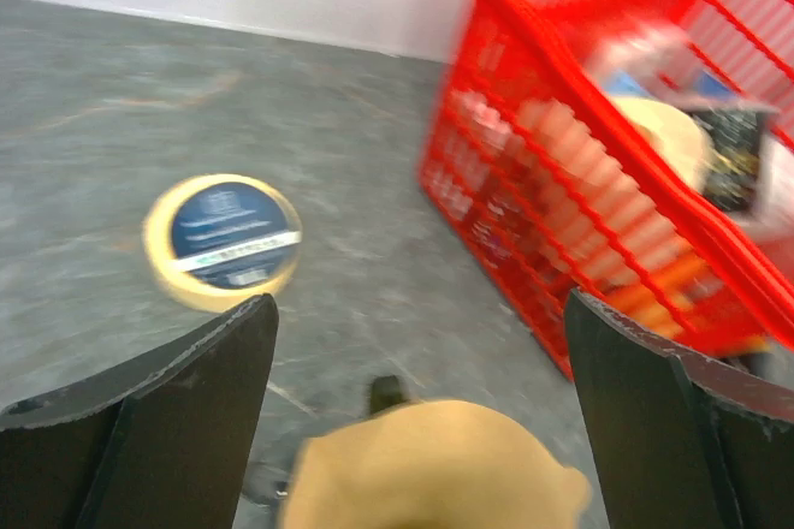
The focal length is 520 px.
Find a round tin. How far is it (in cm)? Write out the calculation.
Position in the image: (224, 239)
Endpoints: (150, 263), (297, 215)
Apparent size = √((297 − 150)² + (263 − 215)²) = 155 px
Physical size ≈ 11.2 cm
Depth = focal length × physical size / apparent size = 520 × 11.2 / 155 = 37.6 cm
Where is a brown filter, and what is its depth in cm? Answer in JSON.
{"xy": [439, 470], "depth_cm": 23.7}
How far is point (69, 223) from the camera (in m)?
0.399
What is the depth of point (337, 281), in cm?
45.1
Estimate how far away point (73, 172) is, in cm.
42.1
